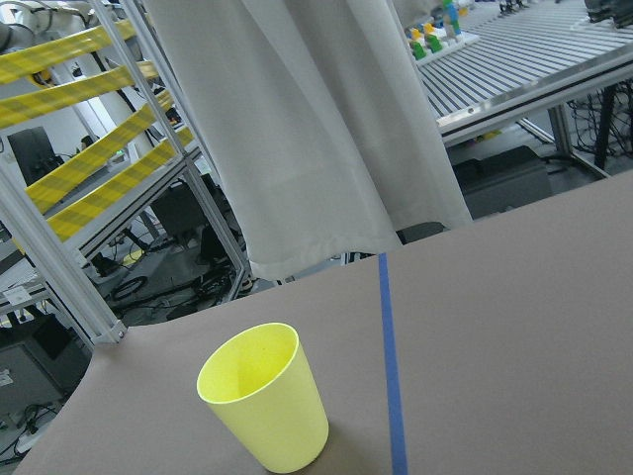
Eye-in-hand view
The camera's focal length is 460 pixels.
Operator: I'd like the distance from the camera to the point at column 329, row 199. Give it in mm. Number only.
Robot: 1133
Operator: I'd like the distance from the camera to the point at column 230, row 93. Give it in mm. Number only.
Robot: 1066
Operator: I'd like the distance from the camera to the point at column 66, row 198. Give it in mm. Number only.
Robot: 1595
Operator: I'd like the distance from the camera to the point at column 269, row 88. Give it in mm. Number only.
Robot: 1052
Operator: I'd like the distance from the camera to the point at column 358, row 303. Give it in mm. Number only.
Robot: 495
